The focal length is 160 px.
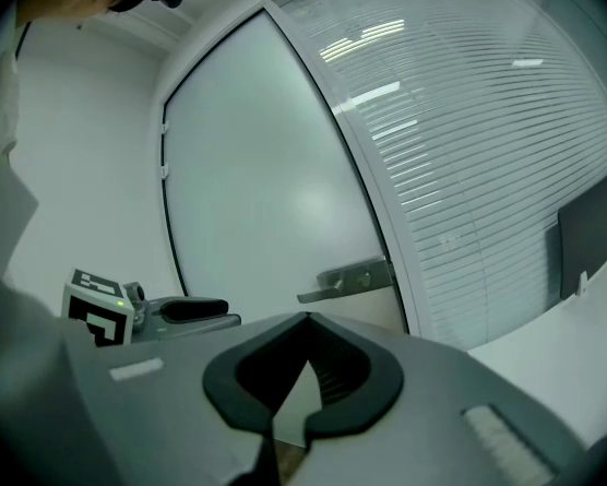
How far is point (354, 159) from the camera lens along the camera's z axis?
0.324m

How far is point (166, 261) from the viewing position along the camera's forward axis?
674mm

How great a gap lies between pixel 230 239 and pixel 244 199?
0.140 metres

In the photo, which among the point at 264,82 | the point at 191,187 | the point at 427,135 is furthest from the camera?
the point at 191,187

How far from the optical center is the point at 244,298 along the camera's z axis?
0.522 metres

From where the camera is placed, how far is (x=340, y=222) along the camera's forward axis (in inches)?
14.54

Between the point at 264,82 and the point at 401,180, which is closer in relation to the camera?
the point at 401,180

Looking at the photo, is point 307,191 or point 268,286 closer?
point 307,191

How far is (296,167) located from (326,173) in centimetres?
8.3

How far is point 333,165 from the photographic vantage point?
0.356m

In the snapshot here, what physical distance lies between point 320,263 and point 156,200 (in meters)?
0.889

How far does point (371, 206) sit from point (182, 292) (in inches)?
32.62

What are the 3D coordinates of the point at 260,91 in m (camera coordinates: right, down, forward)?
(-0.144, -0.487, 0.404)

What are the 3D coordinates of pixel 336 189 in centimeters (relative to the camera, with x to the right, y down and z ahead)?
(7.6, -12.3, 36.2)

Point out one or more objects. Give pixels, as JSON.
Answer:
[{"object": "handle", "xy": [353, 280]}]

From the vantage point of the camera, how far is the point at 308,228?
0.401 meters

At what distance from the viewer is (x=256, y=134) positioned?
42.8cm

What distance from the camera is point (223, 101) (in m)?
0.471
